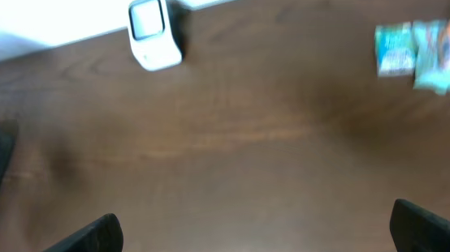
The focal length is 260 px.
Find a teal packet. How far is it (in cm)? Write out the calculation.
Location: (395, 51)
Endpoints: (393, 25), (398, 75)
Size in the image = sqrt((398 - 393)^2 + (75 - 25)^2) = 50 px
Actual size ≈ 8.4 cm
Distance = focal length * actual size / size in the image = 260 * 8.4 / 50 = 43.7 cm
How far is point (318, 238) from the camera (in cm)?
37.3
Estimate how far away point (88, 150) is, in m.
0.54
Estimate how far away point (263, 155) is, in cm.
43.8
